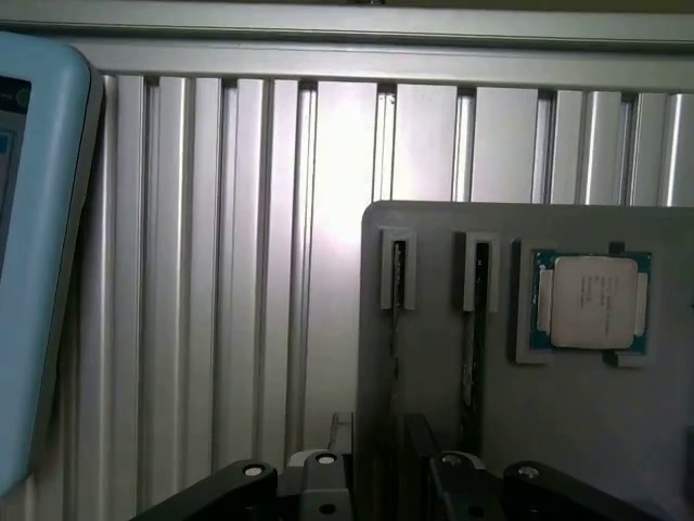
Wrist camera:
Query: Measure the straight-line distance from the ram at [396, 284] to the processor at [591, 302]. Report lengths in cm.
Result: 9.0 centimetres
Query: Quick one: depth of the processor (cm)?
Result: 19.3 centimetres
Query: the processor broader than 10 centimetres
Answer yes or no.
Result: No
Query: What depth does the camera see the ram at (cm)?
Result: 18.7 centimetres
